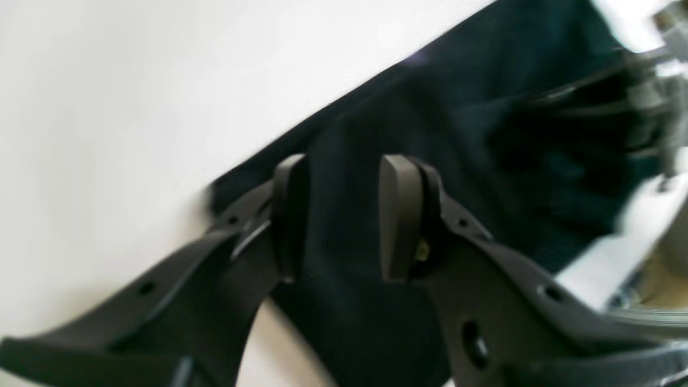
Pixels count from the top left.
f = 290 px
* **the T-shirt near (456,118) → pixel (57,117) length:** 32.0cm
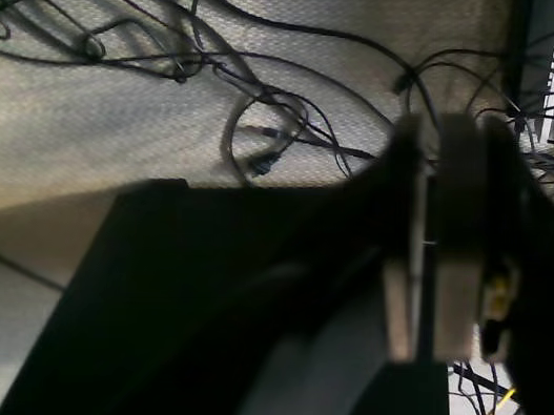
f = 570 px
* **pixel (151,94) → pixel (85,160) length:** 15.6cm
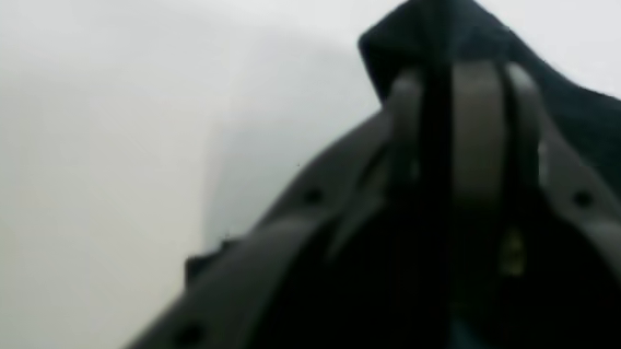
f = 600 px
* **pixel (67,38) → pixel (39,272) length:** 6.4cm
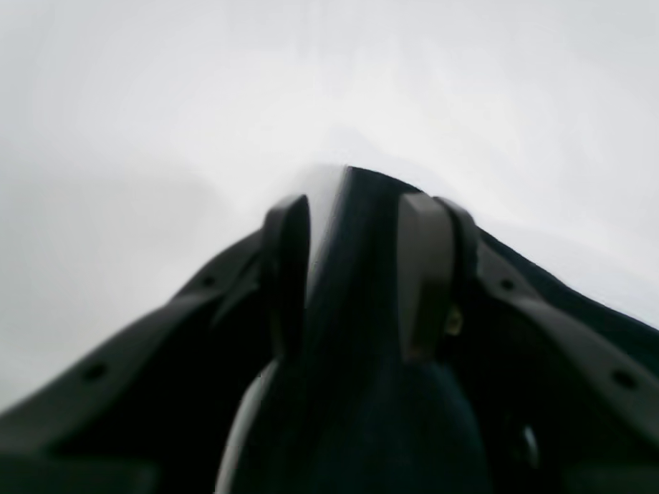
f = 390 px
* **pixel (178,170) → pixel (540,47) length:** 20.5cm
